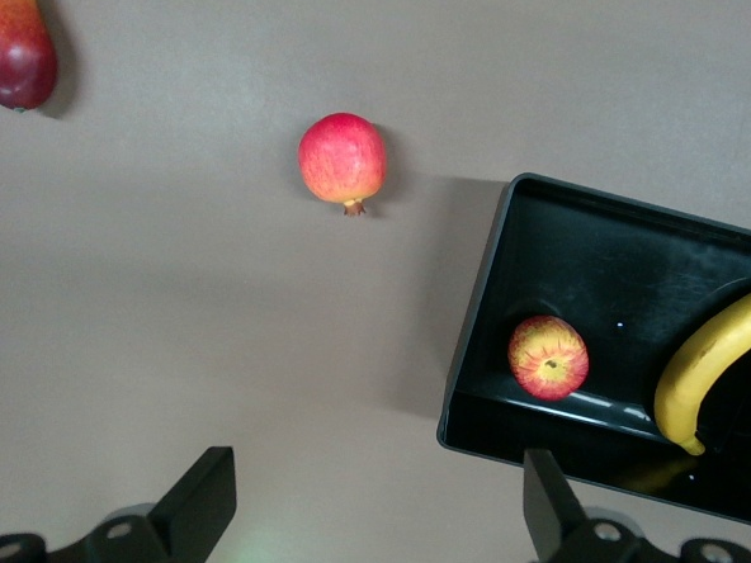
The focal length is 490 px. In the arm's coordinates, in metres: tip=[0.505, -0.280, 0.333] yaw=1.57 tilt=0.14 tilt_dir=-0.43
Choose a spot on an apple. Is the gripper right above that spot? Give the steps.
Apple: at (547, 358)
Where the gripper would land: (418, 279)
Offset right in the image ≈ 0.115 m
Offset up in the image ≈ -0.059 m
Image right, in the arm's axes = (cos(yaw), sin(yaw)) = (cos(1.57), sin(1.57)) = (0.001, 1.000)
Image up, in the arm's axes = (-sin(yaw), cos(yaw)) = (-1.000, 0.001)
Move = offset right * image right + offset up * image up = 0.115 * (0.001, 1.000) + (-0.059) * (-1.000, 0.001) = (0.059, 0.115) m
Target = tip + move = (0.505, -0.280) + (0.059, 0.115) = (0.564, -0.165) m
Length of the move = sqrt(0.059^2 + 0.115^2) = 0.129 m
Lined up (within 0.02 m)? 0.129 >= 0.02, so no
